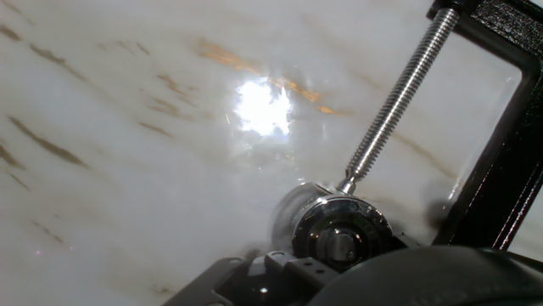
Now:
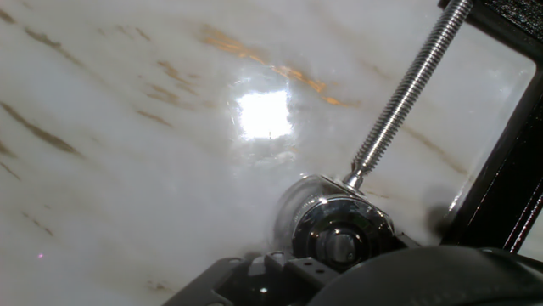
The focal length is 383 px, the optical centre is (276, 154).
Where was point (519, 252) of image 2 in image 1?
[509, 250]
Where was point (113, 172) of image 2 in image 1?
[117, 181]
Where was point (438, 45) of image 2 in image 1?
[426, 56]
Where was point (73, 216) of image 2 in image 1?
[80, 224]
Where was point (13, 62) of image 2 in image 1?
[19, 77]
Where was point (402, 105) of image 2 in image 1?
[392, 115]
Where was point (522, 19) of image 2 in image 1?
[507, 29]
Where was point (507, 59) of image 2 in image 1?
[494, 67]
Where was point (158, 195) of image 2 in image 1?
[160, 203]
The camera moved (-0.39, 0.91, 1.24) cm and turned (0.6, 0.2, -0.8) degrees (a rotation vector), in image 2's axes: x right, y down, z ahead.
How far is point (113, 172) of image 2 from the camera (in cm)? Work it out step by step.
Match in image 1: (117, 181)
Lens distortion: small
With the camera's turn undone = (117, 181) rotated by (-0.6, -0.2, 0.8) degrees = (115, 183)
Disparity in y = 183 - 172 = 11 px
Pixels from centre = 183 - 154 = 29 px
Depth = (focal length × move down - pixels from centre × move ahead) / disparity = (383 × 0.91 - 29 × 1.24) / 11 = (348.53 - 35.96) / 11 = 312.57 / 11 = 28.4 cm
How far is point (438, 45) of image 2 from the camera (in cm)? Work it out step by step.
Match in image 1: (426, 56)
Lens distortion: small
With the camera's turn undone = (426, 56) rotated by (-0.6, -0.2, 0.8) degrees = (425, 62)
Disparity in y = 62 - 45 = 17 px
Pixels from centre = 62 - 154 = -92 px
Depth = (focal length × move down - pixels from centre × move ahead) / disparity = (383 × 0.91 - (-92) × 1.24) / 17 = (348.53 - (-114.08)) / 17 = 462.61 / 17 = 27.2 cm
